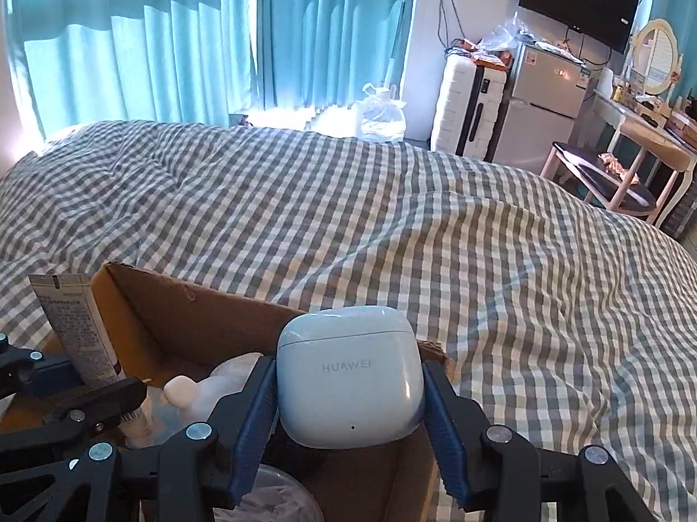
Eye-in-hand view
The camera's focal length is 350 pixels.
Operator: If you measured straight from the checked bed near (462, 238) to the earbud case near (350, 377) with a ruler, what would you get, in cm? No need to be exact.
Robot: 28 centimeters.
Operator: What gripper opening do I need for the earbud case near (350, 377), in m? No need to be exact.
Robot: 0.05 meters.
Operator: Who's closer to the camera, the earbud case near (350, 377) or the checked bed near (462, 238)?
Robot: The earbud case.
